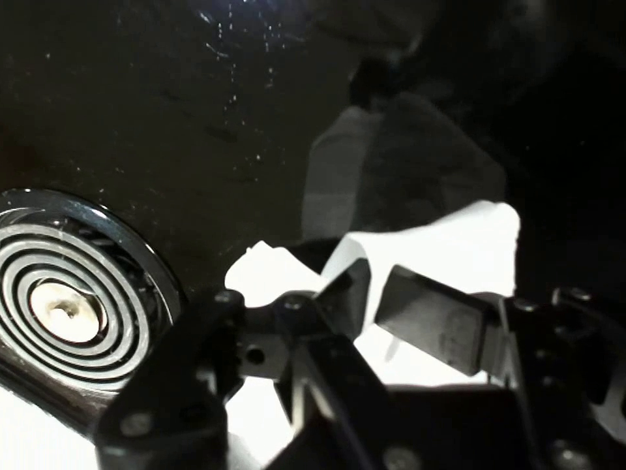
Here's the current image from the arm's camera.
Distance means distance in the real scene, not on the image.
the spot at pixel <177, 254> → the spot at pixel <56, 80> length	12.1 cm
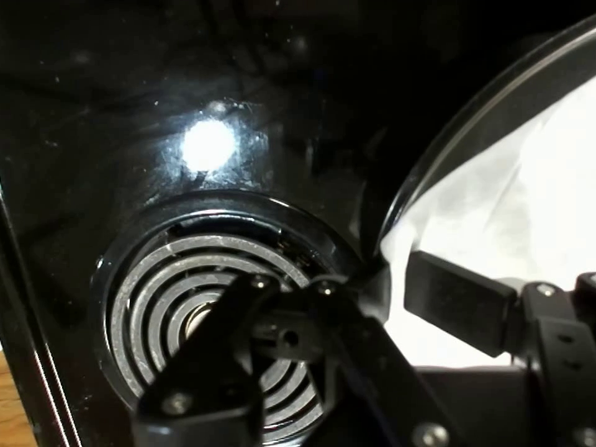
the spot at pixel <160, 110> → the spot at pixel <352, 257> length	13.5 cm
